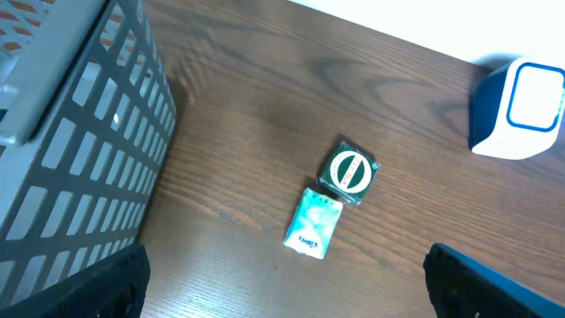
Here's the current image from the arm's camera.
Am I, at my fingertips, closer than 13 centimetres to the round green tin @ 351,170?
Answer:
No
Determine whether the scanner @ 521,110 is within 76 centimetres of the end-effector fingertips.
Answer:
Yes
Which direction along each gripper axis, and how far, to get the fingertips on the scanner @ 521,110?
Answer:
It's 31.1 centimetres to the right, 3.5 centimetres down and 29.3 centimetres forward in the gripper's frame.
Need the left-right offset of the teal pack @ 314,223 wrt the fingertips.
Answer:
Best guess: 3.7 centimetres to the right.
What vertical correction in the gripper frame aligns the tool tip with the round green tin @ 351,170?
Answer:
Go 10.8 centimetres down.
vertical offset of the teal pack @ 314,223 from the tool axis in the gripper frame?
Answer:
Shift 15.3 centimetres down.
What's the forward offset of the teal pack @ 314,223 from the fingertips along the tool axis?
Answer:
21.0 centimetres.
